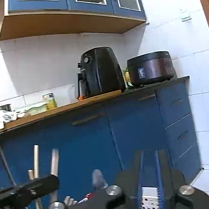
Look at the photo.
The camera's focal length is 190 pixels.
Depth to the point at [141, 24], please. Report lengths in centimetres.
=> It's about 147.7 centimetres away.
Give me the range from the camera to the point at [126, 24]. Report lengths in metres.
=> 1.414 metres.
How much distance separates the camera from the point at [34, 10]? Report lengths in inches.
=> It's 33.7 inches away.
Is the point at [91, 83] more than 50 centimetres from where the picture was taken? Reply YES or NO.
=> YES
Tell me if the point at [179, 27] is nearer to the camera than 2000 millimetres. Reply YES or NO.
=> YES
